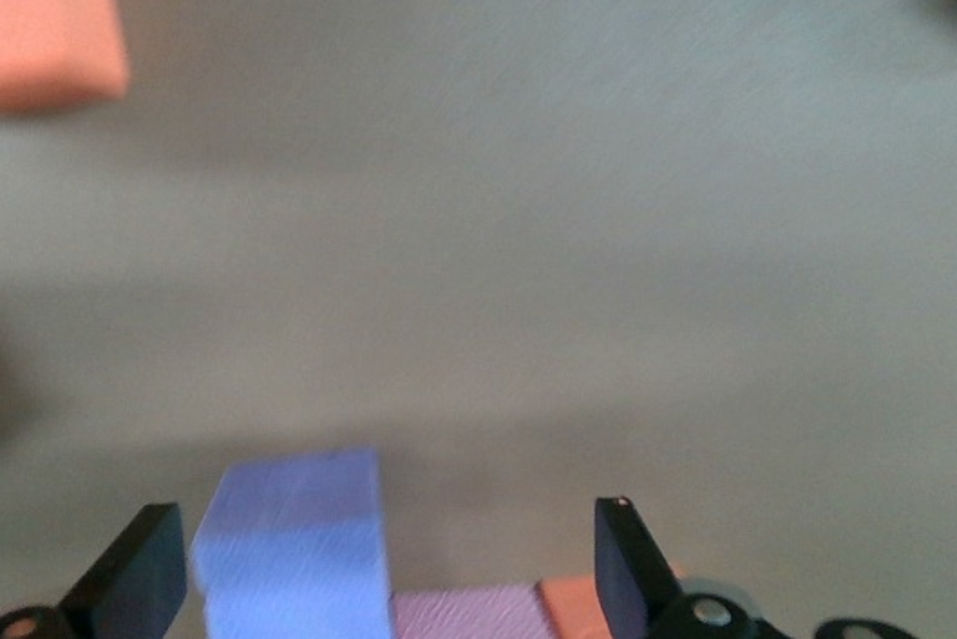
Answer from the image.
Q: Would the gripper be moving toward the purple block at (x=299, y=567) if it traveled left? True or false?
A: True
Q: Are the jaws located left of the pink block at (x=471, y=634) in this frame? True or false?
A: True
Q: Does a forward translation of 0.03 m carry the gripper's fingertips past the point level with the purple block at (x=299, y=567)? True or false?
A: False
